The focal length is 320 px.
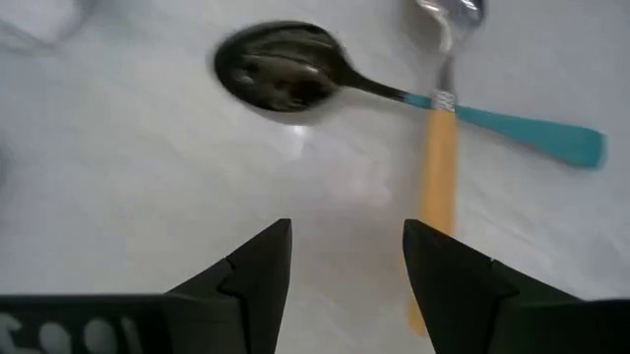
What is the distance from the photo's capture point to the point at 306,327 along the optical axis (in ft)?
0.516

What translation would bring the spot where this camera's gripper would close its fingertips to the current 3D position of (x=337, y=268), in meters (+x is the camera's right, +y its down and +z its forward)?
(-0.001, 0.027, 0.050)

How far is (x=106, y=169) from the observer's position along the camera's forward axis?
15.4cm

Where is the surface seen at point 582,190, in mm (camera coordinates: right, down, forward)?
(141, 6, 169)

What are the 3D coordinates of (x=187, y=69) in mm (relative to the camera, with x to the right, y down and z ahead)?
(-66, -55, 159)

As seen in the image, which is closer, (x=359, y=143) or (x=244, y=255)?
(x=244, y=255)

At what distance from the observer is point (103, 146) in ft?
0.508

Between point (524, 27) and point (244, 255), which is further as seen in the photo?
point (524, 27)

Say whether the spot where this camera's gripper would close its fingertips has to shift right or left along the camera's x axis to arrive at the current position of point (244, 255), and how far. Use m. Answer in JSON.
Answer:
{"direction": "left", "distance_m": 0.028}

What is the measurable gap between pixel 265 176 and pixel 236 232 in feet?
0.102

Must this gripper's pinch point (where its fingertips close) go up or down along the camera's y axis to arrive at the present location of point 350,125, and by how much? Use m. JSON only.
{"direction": "up", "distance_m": 0.046}

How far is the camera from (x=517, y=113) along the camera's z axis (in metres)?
0.169

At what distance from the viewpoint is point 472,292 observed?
0.066 meters

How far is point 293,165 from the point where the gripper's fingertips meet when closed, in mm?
61

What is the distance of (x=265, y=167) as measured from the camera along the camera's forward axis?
16.0cm

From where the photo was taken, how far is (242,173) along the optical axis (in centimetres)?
15.9

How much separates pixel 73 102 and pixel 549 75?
246mm

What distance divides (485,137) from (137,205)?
0.591ft

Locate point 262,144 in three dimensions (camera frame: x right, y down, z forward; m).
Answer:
(-0.028, -0.017, 0.160)

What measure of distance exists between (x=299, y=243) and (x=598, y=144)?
0.168 meters

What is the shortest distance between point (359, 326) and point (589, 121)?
164 millimetres

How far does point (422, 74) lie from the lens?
166 mm

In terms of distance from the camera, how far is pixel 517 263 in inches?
6.49

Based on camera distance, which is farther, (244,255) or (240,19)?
(240,19)

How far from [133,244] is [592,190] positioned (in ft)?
0.782
